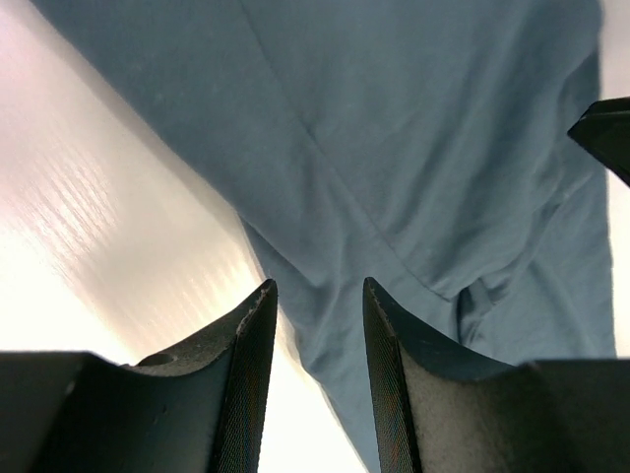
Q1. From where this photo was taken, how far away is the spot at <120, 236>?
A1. Close to 15.2 centimetres.

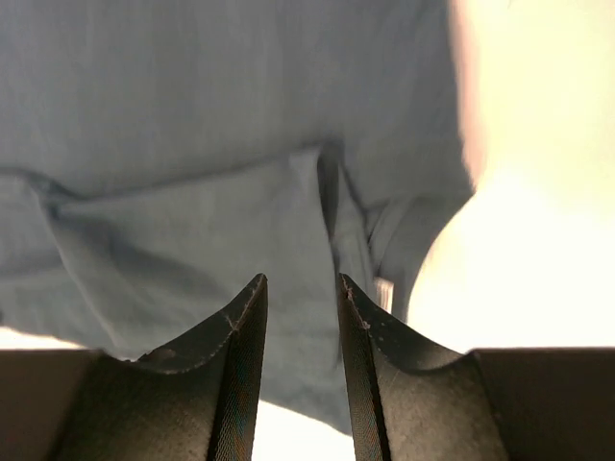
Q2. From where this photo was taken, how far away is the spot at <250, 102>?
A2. Close to 21.5 centimetres.

